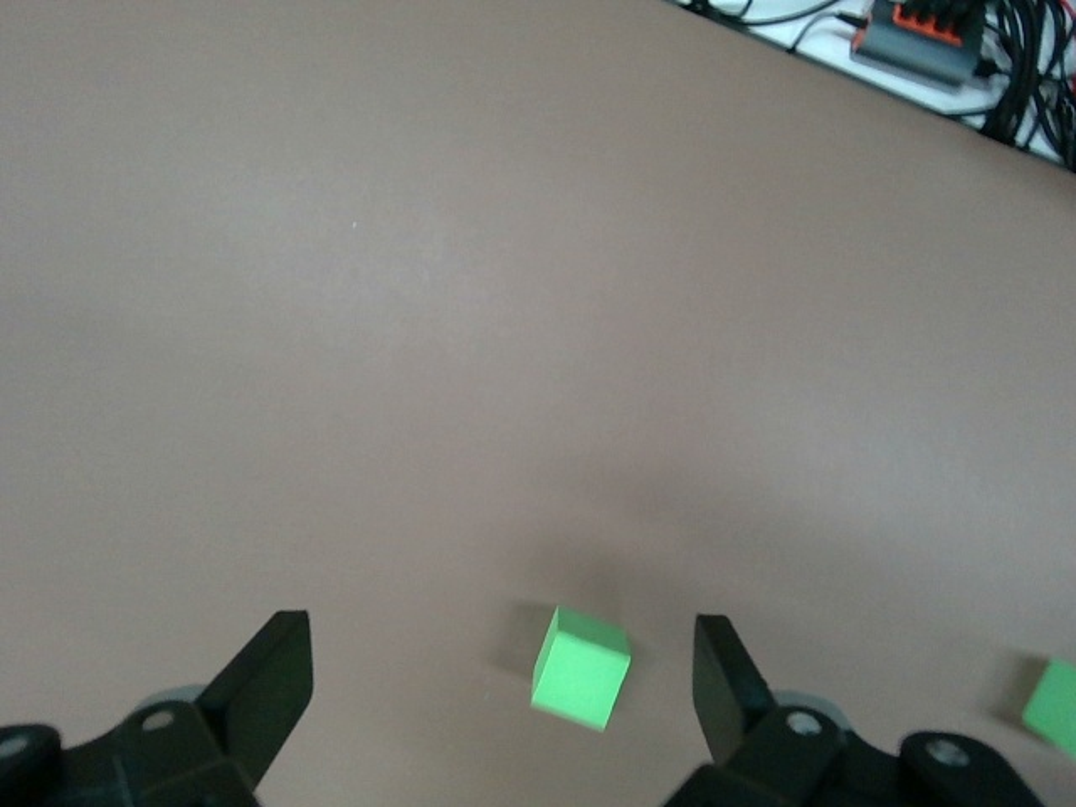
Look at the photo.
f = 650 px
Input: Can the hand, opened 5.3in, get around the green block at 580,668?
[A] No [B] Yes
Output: B
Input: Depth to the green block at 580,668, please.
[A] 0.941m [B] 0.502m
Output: B
